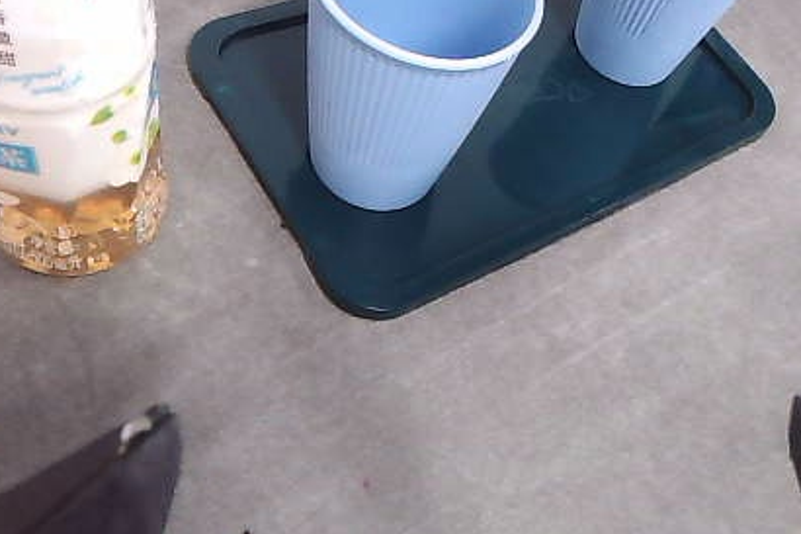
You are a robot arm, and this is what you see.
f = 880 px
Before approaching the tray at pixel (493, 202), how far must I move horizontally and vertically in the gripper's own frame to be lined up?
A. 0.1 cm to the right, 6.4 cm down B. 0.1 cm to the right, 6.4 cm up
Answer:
A.
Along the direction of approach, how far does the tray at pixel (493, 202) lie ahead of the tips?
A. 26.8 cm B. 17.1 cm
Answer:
A.
